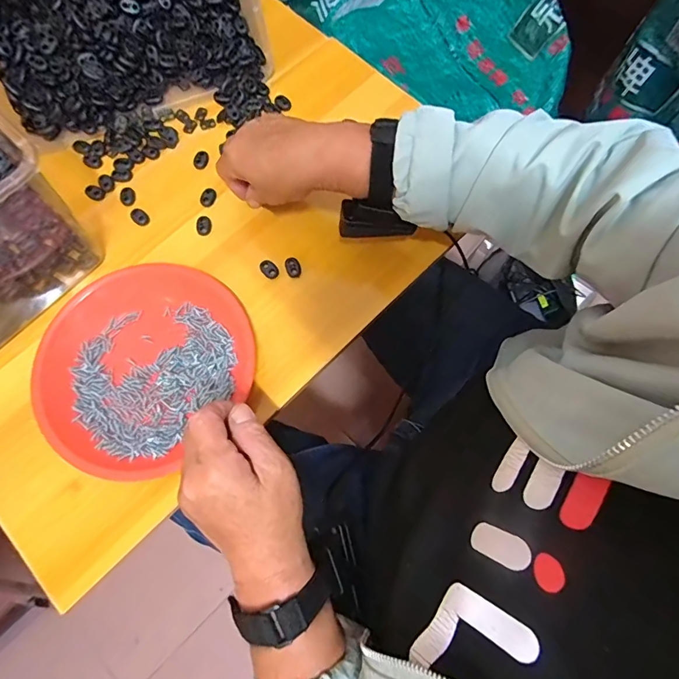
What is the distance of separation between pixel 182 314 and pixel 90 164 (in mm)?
218

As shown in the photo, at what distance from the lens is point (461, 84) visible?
77.5cm

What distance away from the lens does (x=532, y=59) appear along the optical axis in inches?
30.60

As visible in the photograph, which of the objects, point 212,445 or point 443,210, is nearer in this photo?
point 212,445

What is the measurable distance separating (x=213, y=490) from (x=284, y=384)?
146 millimetres

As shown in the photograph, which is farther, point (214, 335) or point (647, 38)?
point (647, 38)

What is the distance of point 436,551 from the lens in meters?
0.244

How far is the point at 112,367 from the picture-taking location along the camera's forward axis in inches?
15.68

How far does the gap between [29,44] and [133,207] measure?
0.191 m

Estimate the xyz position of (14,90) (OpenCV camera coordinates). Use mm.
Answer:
(-342, -263, 440)

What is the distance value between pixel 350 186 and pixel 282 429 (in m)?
0.307

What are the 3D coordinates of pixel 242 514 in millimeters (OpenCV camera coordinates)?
(-63, 113, 270)

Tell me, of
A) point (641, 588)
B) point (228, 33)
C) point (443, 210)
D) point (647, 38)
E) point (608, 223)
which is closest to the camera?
point (641, 588)

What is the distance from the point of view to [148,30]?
468 millimetres

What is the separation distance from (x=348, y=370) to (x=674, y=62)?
715 mm

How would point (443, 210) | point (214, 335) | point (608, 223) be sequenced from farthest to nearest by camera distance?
point (214, 335)
point (443, 210)
point (608, 223)

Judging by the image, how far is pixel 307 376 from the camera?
402mm

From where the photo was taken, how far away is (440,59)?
2.599ft

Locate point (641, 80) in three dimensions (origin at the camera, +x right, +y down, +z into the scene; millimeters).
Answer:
(460, -394, 634)

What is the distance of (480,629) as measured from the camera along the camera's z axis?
0.200 metres

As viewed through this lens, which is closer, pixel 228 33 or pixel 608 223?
pixel 608 223

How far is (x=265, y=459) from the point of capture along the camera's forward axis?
0.920 feet

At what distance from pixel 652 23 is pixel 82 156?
77.0 cm
